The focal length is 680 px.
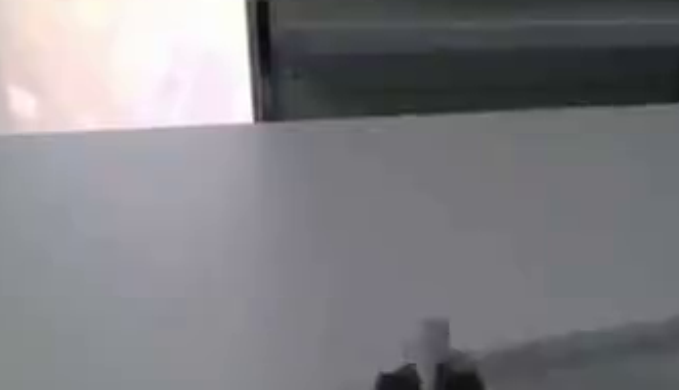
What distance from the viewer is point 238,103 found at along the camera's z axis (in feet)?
5.235

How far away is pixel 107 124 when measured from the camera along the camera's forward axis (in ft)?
5.311

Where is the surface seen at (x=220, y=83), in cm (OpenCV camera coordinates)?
(-27.0, -25.5, 158.8)

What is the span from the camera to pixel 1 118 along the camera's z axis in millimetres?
1598

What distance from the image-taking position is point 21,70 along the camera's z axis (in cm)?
155.2

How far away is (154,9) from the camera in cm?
150.4

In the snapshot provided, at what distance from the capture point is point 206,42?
1543 millimetres

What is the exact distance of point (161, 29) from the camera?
5.007 feet

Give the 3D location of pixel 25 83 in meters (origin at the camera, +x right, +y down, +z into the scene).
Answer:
(-0.696, -0.247, 1.565)

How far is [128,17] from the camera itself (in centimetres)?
151.0

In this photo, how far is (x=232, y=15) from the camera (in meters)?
1.515
